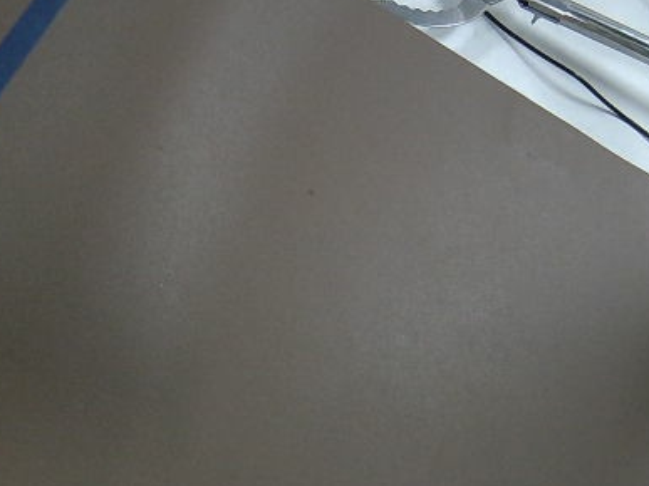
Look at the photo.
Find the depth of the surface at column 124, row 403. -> approximately 25.9 centimetres
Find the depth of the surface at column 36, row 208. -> approximately 27.5 centimetres
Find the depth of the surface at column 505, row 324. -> approximately 33.7 centimetres
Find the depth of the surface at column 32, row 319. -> approximately 25.9 centimetres
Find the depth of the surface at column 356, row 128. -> approximately 34.7 centimetres
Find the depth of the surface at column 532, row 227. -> approximately 36.7 centimetres
